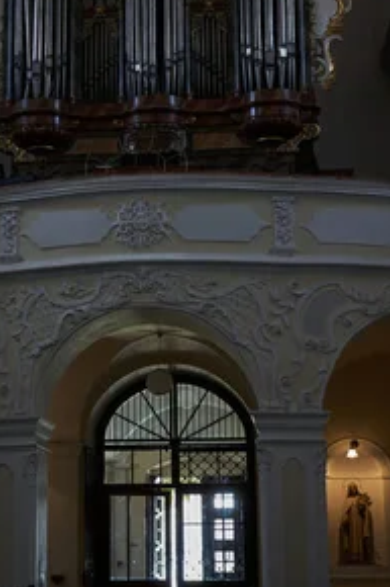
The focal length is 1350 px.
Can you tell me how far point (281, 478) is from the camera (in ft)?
45.2

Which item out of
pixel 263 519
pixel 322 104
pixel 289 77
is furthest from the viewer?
pixel 322 104

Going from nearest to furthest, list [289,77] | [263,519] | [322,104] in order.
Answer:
1. [263,519]
2. [289,77]
3. [322,104]

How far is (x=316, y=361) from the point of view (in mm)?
13994

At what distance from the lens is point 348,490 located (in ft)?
60.2

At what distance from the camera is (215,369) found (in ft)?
60.6

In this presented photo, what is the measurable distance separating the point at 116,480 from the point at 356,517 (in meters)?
3.34

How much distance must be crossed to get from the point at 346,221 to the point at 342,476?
5.28 metres

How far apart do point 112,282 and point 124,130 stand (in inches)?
114

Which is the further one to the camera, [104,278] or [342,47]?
[342,47]

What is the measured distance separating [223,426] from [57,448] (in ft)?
9.94

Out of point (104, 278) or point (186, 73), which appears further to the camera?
point (186, 73)

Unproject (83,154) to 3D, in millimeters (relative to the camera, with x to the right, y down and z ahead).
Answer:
(-1367, -1702, 16493)

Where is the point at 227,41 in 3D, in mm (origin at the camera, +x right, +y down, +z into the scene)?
(408, -3168, 16911)

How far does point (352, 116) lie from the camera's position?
19319mm

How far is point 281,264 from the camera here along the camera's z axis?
14021 millimetres

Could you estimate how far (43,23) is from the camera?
54.4 feet

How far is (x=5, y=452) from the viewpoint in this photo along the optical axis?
1404 centimetres

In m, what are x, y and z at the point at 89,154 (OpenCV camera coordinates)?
(-1.29, -1.70, 16.47)

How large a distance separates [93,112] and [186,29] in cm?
163

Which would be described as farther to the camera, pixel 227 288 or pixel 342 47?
pixel 342 47

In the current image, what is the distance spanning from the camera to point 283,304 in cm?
1404

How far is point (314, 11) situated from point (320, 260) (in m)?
4.35
